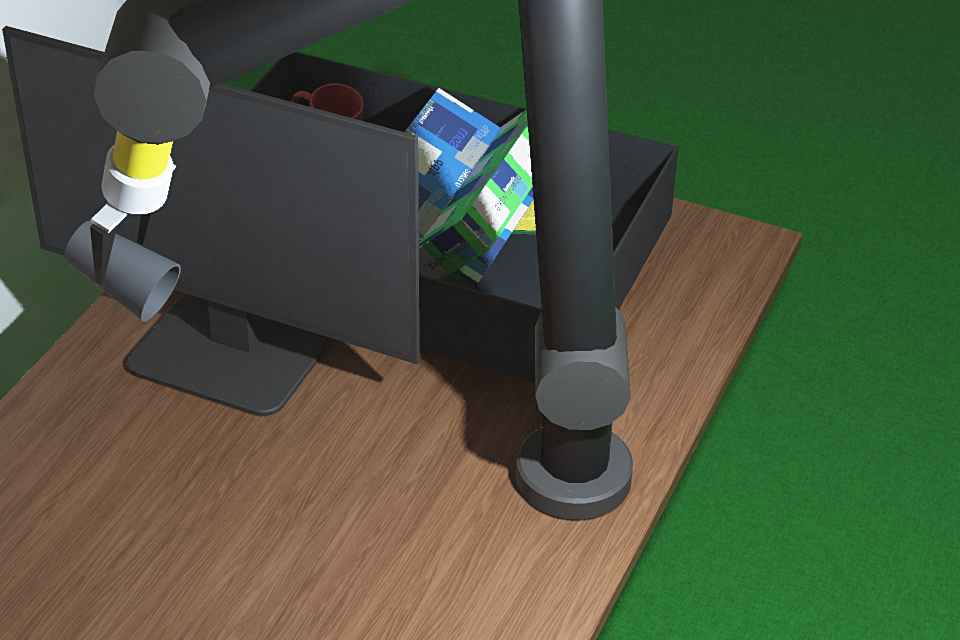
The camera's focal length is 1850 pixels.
Along the camera's viewing axis, the cup at [127, 272] is one hundred ninety-nine centimetres out.
From the viewpoint of this photo, the monitor at [239, 226] is two hundred twenty-two centimetres away.
Of the point at [245, 154] and the point at [527, 224], the more distant from the viewpoint is the point at [527, 224].
The photo places the point at [630, 276] at a depth of two hundred forty-eight centimetres.
Going straight from the cup at [127, 272] to the monitor at [239, 226] covers twenty-six centimetres.
